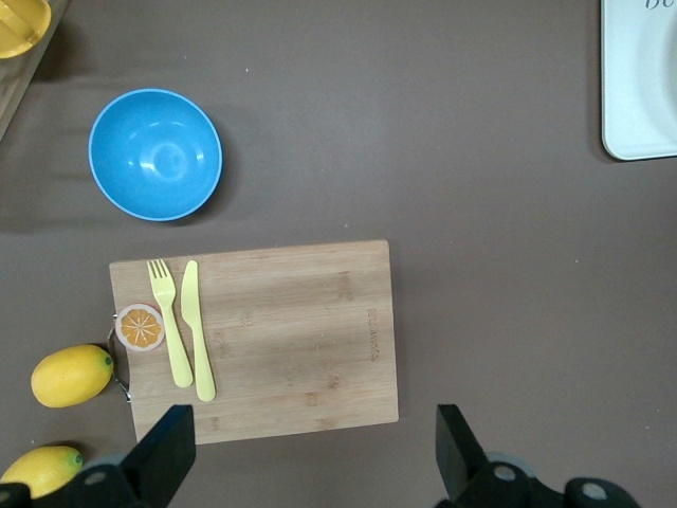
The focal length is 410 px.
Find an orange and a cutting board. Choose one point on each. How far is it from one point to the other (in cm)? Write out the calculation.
Orange: pixel (140, 327), depth ≈ 48.0 cm
Cutting board: pixel (297, 318), depth ≈ 49.9 cm
Difference across the image ≈ 18.4 cm
Depth difference = 49.9 - 48.0 = 1.9 cm
Total distance = √(difference across the image² + depth difference²) = √(18.4² + 1.9²) = 18.5 cm
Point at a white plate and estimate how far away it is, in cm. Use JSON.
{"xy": [638, 26], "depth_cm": 49.8}
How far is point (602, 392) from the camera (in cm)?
56.4
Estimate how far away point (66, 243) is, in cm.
47.6
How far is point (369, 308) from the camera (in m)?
0.505
